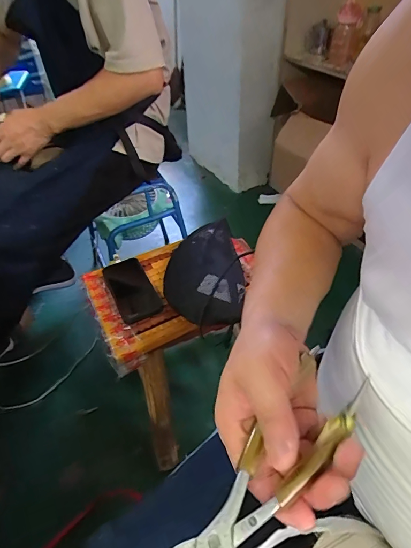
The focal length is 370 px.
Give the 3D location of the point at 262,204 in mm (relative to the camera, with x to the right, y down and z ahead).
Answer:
(250, -307, 1605)

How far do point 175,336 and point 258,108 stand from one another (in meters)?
1.124

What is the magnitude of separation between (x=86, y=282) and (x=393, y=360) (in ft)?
1.973

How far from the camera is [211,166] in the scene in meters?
1.882

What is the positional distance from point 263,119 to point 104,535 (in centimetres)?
147.1

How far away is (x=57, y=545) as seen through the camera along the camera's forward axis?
0.783 metres

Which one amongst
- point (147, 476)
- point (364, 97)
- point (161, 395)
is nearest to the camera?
point (364, 97)

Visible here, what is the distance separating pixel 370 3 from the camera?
110.6cm

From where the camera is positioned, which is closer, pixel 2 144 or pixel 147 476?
pixel 2 144

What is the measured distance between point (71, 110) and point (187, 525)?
72.9 centimetres

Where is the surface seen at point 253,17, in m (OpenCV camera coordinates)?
(0.159, -0.842, 1.201)

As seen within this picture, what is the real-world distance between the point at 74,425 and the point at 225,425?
0.861m

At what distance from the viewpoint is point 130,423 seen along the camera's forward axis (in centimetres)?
101.3

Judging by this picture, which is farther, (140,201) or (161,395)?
(140,201)

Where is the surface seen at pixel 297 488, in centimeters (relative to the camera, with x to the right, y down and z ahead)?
(5.5, 13.0, 22.1)

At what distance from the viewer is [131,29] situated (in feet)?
2.115

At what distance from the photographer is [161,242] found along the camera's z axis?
149.9 centimetres

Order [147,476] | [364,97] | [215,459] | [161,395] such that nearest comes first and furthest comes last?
1. [364,97]
2. [215,459]
3. [161,395]
4. [147,476]

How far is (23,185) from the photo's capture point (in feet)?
2.711

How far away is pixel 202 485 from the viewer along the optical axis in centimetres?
40.1

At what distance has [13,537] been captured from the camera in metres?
0.829

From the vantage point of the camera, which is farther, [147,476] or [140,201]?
[140,201]

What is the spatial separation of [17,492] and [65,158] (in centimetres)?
79.3
